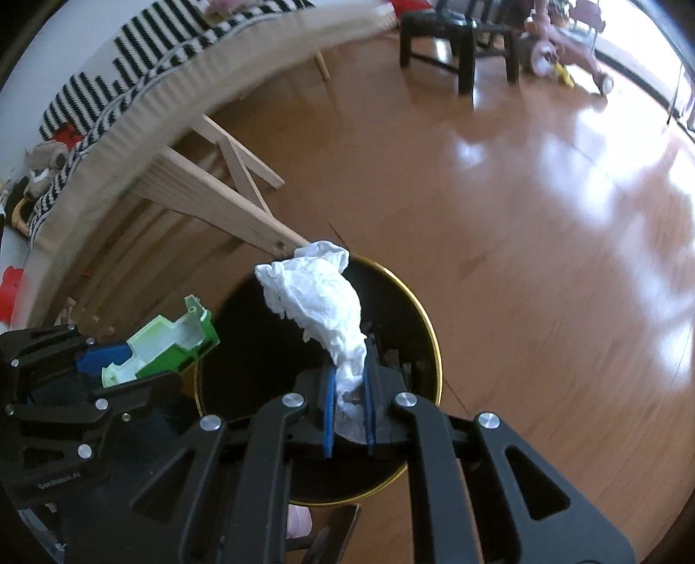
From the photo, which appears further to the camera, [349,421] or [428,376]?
[428,376]

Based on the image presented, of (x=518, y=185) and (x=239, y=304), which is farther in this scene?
(x=518, y=185)

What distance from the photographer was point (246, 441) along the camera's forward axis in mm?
68

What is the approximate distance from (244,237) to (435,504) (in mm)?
318

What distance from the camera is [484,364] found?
452 millimetres

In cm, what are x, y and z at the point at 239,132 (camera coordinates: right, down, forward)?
(-47.8, -66.4, 95.1)

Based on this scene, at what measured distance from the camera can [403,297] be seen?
0.756ft

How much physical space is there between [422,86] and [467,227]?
0.72 m

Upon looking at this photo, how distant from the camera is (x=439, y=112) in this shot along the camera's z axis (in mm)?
735

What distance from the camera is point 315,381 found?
0.313 ft

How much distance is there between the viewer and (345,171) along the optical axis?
699mm

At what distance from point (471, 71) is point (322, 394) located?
3.520 ft

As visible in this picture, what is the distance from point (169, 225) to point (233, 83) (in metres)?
0.83

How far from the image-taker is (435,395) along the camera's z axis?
0.20 m

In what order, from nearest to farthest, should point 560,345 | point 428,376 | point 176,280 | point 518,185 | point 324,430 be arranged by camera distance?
point 324,430, point 428,376, point 560,345, point 518,185, point 176,280

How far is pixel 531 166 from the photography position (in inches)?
22.81

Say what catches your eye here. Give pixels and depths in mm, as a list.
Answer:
- glossy wooden floor [542, 217]: 519 mm
- pale wooden table [143, 143]: 106 mm
- crumpled white tissue [322, 300]: 117 mm

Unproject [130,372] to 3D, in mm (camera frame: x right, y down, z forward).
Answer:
(-116, 46, 100)
